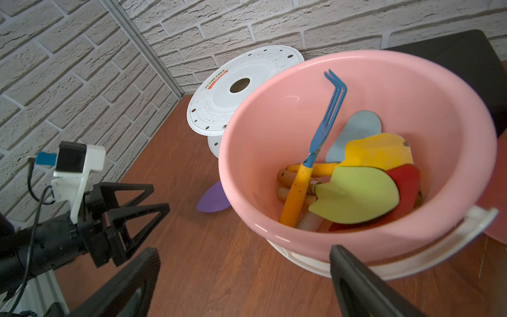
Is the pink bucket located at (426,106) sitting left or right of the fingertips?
right
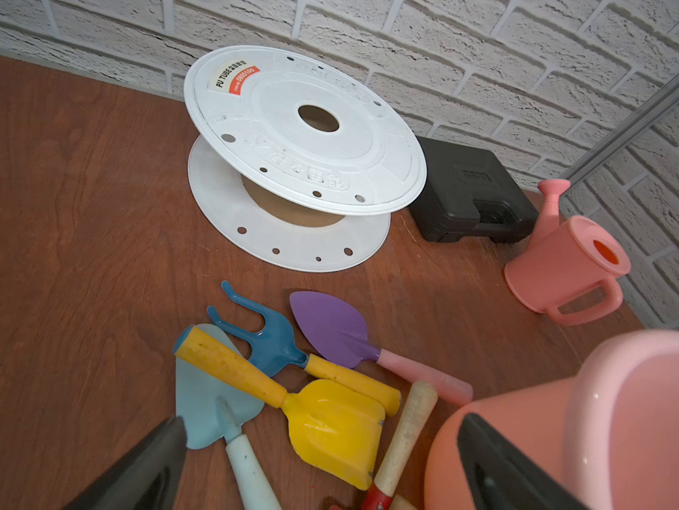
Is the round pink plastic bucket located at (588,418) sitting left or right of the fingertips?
right
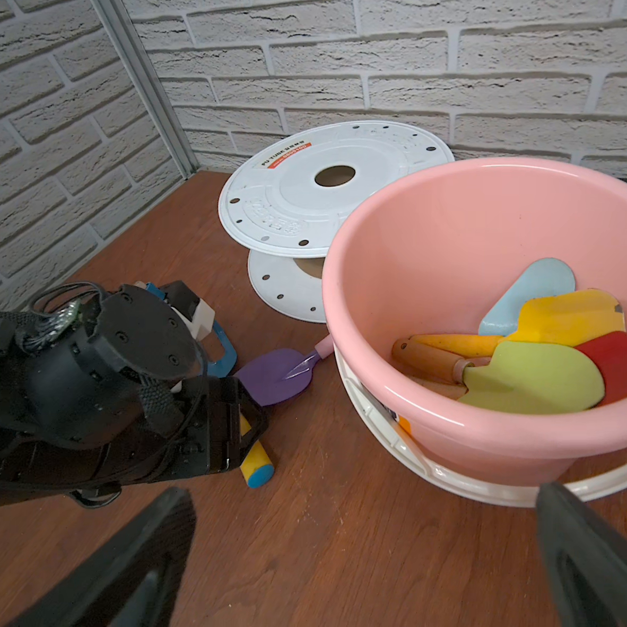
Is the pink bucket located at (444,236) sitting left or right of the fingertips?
right
